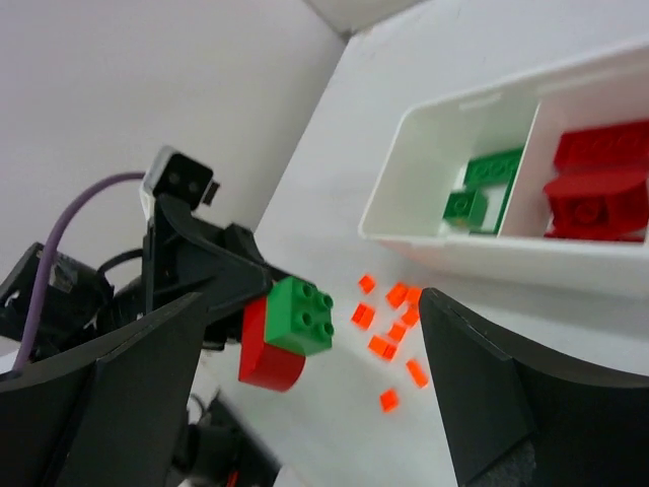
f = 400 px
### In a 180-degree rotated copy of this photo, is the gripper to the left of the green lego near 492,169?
No

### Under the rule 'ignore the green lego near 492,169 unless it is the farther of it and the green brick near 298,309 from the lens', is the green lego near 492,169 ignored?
No

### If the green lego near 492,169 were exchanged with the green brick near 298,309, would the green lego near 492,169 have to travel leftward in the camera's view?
Yes

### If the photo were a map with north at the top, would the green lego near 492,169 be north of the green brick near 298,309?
Yes

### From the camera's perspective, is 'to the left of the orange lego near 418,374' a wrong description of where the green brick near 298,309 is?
No

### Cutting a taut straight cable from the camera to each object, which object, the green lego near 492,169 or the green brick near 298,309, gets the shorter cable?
The green brick

